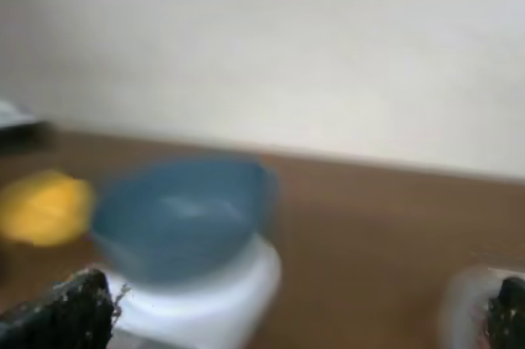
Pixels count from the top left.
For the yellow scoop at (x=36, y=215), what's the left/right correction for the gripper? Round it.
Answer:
left: 24 centimeters
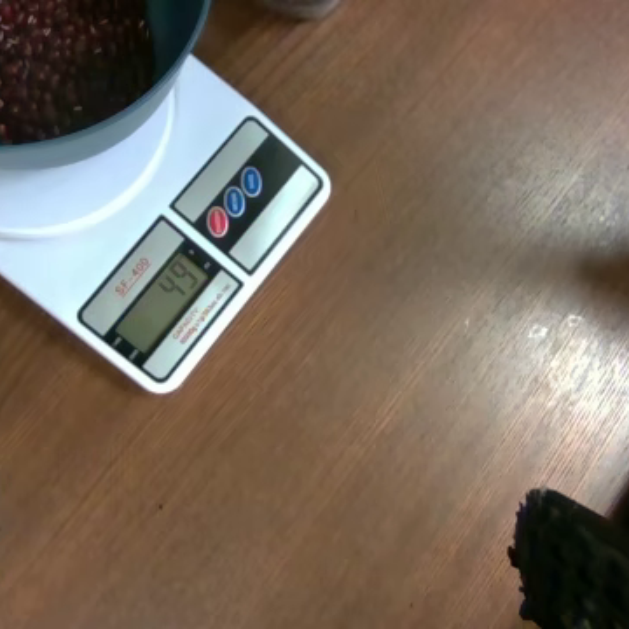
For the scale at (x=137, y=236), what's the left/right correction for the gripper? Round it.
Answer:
left: 6 centimeters
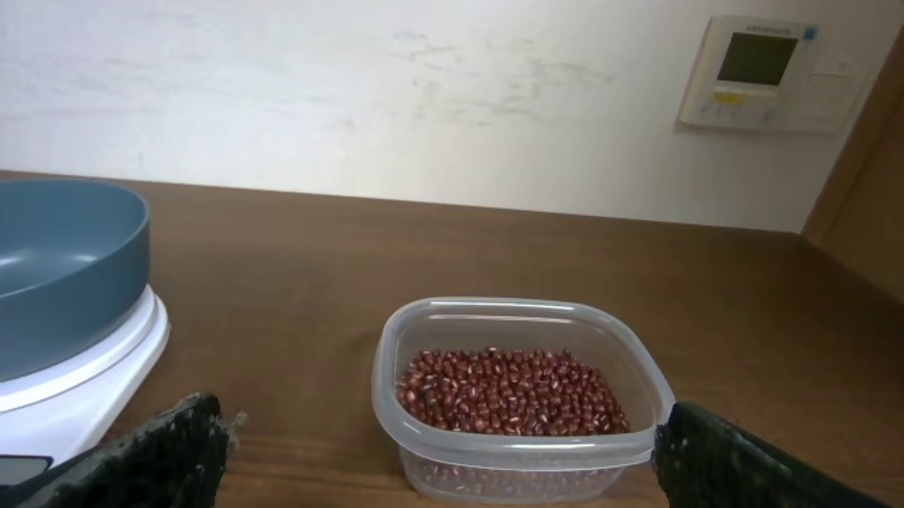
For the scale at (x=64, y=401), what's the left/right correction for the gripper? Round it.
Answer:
left: 22 centimeters
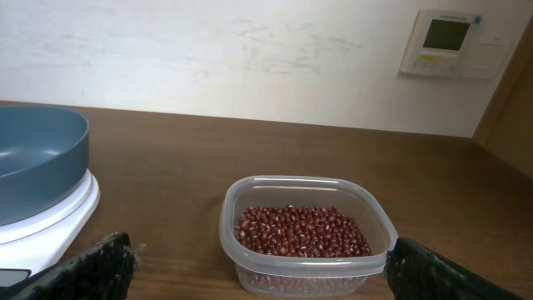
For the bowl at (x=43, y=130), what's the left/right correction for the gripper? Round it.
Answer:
left: 28 centimeters
